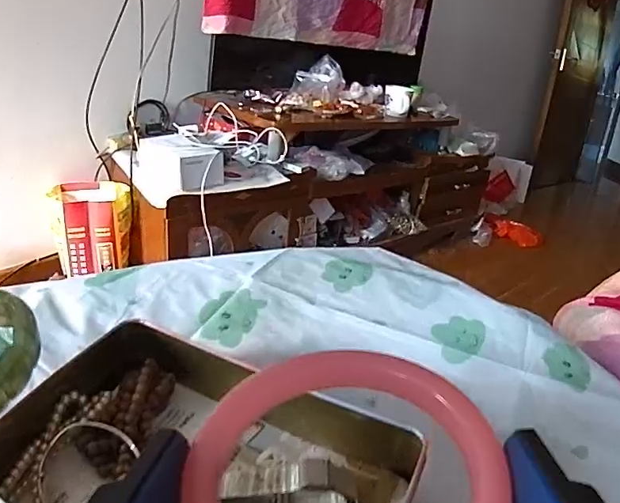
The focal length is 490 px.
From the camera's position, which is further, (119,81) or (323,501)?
(119,81)

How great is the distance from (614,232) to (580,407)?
3.066 m

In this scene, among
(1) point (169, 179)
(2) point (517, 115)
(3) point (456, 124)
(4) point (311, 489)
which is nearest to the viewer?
(4) point (311, 489)

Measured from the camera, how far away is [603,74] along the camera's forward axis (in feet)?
10.647

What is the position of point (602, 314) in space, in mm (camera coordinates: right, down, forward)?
(392, 76, 562)

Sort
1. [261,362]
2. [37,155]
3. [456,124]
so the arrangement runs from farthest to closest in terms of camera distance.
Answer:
[456,124] → [37,155] → [261,362]

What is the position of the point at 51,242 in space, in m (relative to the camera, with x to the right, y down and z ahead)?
(-0.852, -0.049, 1.443)

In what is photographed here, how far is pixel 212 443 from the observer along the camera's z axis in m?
0.109

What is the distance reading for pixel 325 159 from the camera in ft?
4.763

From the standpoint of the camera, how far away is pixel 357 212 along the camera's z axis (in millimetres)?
1699

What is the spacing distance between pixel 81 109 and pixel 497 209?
6.758 ft

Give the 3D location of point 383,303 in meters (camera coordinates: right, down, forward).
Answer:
(0.064, 0.045, 0.416)

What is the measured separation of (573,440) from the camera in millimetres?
283

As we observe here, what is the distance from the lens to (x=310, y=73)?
5.086 ft

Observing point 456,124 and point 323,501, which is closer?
point 323,501

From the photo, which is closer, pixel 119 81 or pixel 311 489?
pixel 311 489

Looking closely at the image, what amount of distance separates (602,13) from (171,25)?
3084 millimetres

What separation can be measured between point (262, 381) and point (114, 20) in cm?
148.1

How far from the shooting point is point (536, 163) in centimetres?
299.7

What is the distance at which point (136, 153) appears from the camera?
1.282m

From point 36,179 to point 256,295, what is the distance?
1261mm

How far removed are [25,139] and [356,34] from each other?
115.4cm

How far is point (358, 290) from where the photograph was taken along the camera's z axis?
0.428 meters
